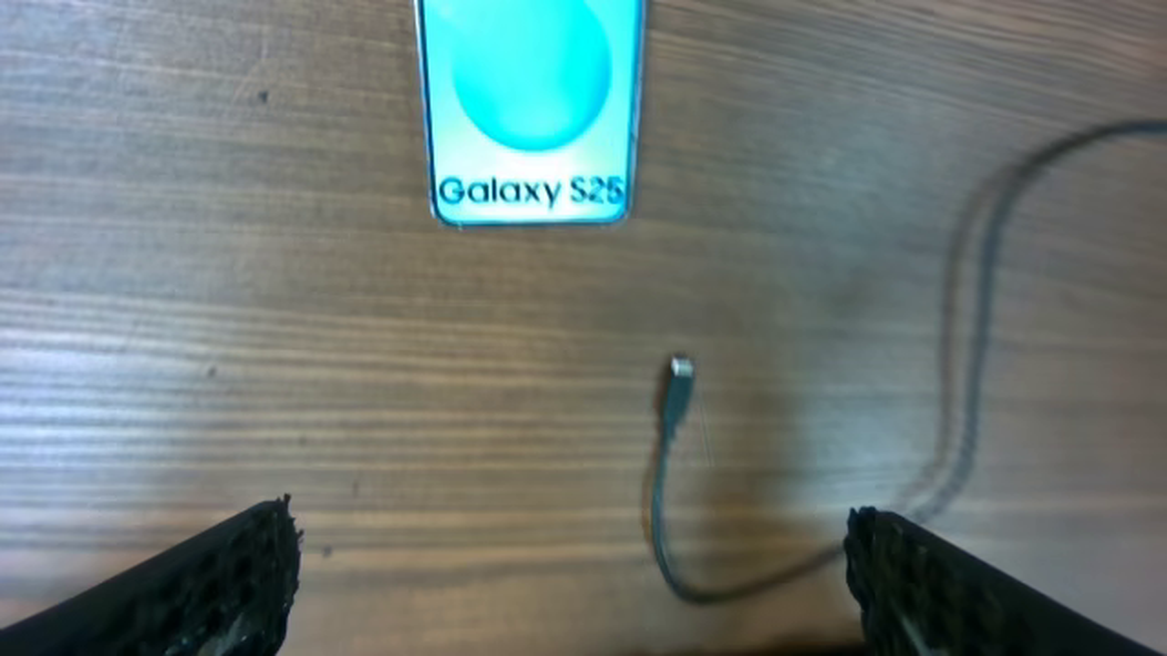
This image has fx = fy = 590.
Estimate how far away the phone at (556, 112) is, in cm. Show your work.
Actual size ≈ 6.9 cm
Edges: (425, 112), (637, 112)
Size in the image = 637 − 425 = 212 px
Distance from the camera = focal length × actual size / size in the image = 590 × 6.9 / 212 = 19.2 cm
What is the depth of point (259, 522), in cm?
8.5
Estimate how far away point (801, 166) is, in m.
0.23
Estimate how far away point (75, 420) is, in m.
0.21
